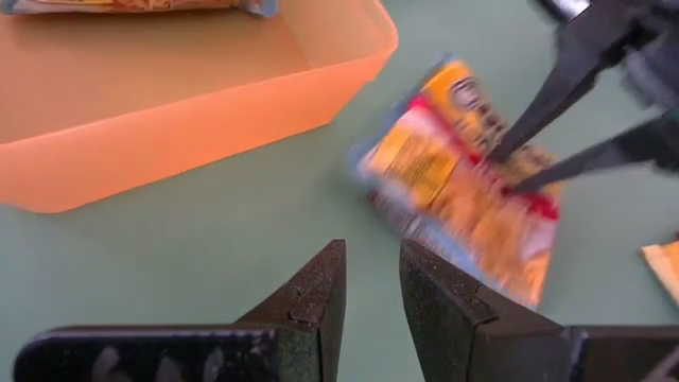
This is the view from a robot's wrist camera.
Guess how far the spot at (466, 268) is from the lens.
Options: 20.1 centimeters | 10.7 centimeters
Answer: 20.1 centimeters
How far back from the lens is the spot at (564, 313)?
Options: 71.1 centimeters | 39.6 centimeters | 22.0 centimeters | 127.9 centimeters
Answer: 22.0 centimeters
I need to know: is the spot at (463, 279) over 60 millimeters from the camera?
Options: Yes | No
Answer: Yes
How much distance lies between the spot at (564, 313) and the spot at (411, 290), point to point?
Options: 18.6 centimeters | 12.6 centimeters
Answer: 18.6 centimeters
